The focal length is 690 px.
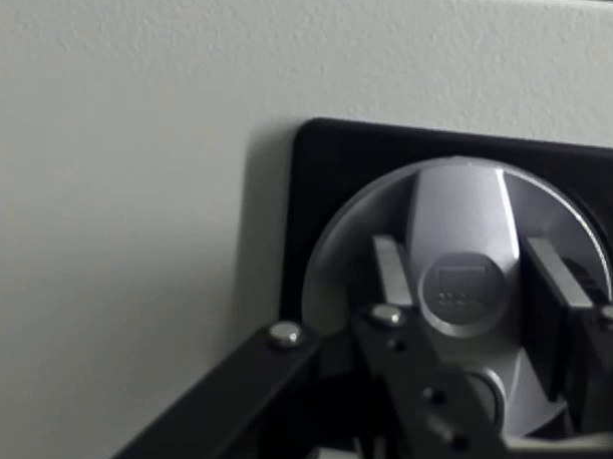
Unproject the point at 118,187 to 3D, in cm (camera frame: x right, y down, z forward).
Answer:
(-4.7, -1.1, 17.5)

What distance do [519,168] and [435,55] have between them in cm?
3.3

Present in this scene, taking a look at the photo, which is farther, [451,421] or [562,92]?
[562,92]

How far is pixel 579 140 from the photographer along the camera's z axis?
158 mm

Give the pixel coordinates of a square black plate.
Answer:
(335, 158)

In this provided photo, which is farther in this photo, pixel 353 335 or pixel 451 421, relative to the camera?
pixel 353 335

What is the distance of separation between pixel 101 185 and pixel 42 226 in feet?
0.066

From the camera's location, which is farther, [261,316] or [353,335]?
[261,316]

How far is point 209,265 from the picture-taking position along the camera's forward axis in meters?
0.177

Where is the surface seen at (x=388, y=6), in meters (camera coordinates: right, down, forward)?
(0.019, -0.052, 0.156)

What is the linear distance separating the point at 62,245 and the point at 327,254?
0.070 m

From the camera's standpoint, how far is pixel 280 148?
6.59 inches

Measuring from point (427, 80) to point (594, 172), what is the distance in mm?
44

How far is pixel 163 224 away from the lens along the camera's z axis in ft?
0.577

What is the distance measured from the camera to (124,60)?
0.548ft

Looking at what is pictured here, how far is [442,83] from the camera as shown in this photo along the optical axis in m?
0.159

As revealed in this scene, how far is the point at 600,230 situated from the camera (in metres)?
0.159

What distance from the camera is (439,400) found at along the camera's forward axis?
0.099m
